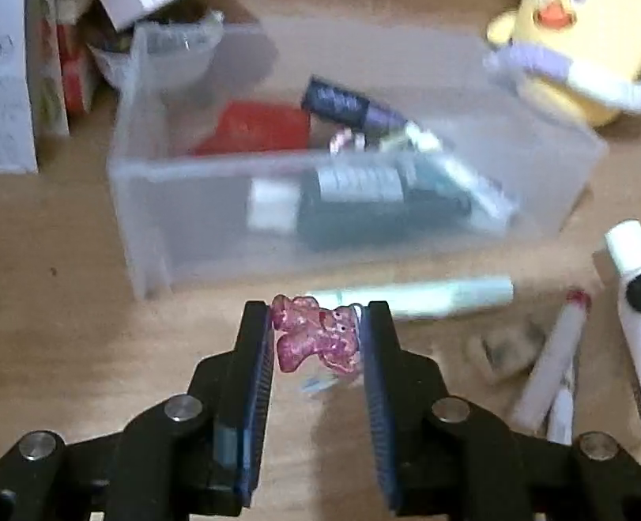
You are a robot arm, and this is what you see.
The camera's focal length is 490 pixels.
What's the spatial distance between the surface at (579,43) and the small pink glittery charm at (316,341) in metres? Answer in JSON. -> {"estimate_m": 0.364}
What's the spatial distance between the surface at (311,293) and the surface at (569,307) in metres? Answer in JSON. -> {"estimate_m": 0.131}
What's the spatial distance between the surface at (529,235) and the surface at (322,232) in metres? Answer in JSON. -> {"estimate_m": 0.140}
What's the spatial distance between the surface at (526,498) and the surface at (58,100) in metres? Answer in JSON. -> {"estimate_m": 0.351}
